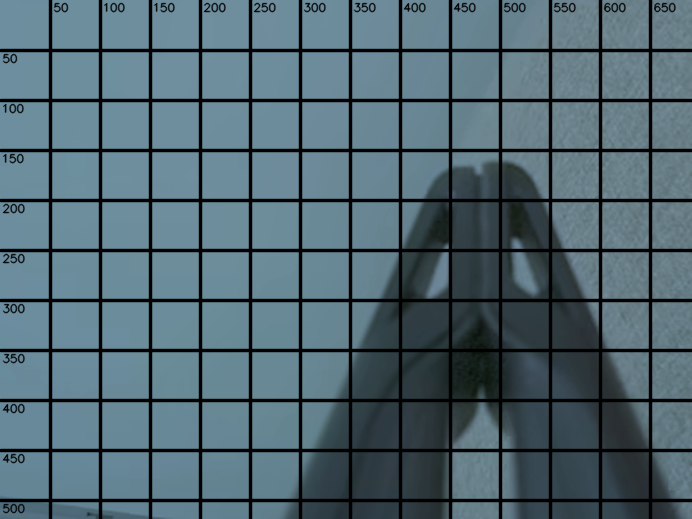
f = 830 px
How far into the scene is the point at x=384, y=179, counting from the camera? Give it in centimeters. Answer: 91.1 cm.
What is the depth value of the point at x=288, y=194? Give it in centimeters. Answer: 92.6 cm.
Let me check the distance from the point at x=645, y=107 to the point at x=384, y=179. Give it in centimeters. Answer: 64.7 cm.
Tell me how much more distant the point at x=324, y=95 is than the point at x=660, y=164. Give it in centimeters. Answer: 58.7 cm.
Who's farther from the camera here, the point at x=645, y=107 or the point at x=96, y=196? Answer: The point at x=96, y=196.
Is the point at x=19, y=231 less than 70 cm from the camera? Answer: No.
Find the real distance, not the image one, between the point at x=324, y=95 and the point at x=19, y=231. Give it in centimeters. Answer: 37.8 cm.
